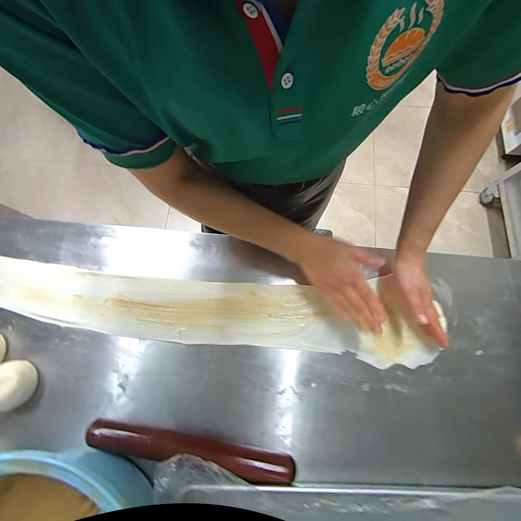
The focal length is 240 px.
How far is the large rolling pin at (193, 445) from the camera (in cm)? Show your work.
Edge pixels: (87, 429), (295, 473)
Actual size ≈ 33.3 cm
Apparent size = √((295 - 87)² + (473 - 429)²) = 213 px
Distance from the camera = focal length · actual size / apparent size = 240 · 33.3 / 213 = 37.5 cm
